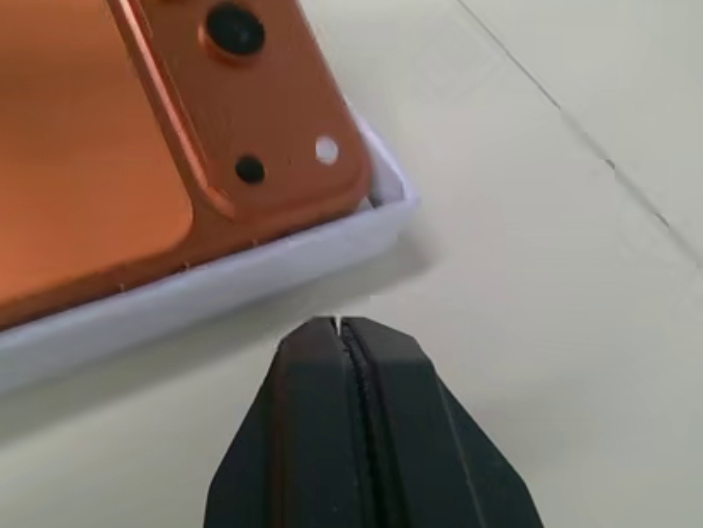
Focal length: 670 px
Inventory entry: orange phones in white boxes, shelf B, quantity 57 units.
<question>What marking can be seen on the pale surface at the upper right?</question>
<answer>A thin, dark, uneven line runs diagonally across the pale surface.</answer>
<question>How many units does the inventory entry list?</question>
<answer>The inventory entry lists 57 units.</answer>
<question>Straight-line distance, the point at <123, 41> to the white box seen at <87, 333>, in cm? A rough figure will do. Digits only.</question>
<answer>7</answer>
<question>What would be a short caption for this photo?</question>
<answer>Gripper near an orange phone in a white box</answer>
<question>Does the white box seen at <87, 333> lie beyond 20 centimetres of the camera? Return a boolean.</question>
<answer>False</answer>
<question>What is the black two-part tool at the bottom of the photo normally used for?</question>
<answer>Gripping and picking up objects</answer>
